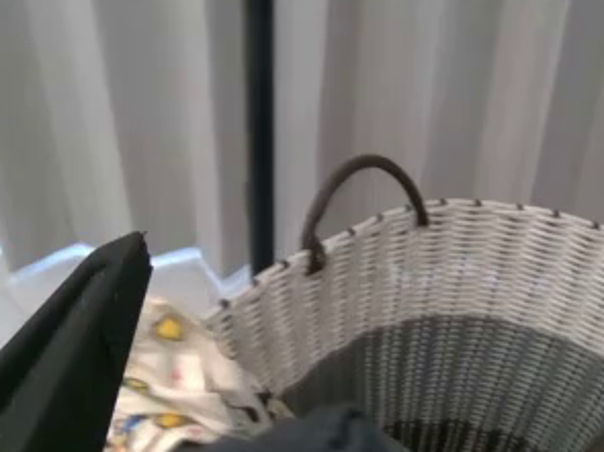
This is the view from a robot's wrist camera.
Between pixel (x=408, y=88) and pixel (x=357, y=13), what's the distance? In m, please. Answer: 0.158
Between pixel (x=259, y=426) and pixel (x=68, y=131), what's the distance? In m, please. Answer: 0.975
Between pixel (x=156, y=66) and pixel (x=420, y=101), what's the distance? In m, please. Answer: 0.469
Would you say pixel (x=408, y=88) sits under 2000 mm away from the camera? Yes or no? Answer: yes
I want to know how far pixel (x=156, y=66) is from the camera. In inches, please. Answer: 47.3
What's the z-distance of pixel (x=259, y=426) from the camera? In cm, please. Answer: 45.7
